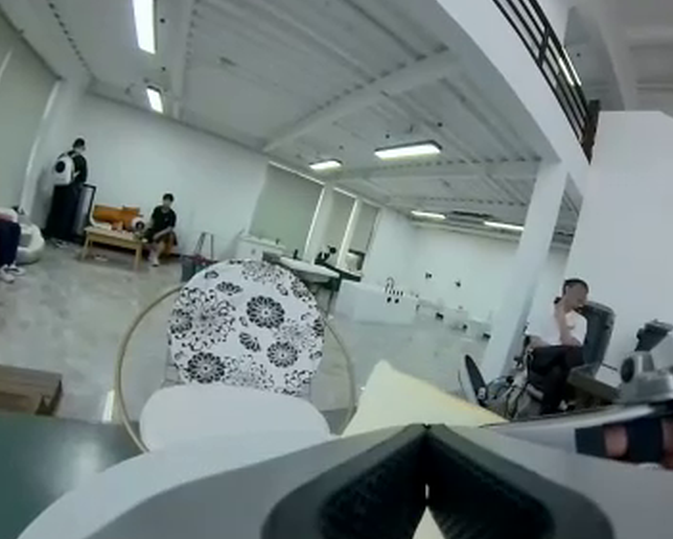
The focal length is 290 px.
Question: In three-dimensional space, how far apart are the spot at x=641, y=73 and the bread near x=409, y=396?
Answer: 6.84 meters

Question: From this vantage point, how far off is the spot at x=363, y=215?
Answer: 5.38 meters

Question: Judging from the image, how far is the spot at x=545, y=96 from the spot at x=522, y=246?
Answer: 1.45 meters

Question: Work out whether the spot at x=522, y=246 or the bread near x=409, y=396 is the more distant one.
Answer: The spot at x=522, y=246

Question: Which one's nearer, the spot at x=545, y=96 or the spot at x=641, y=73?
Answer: The spot at x=545, y=96

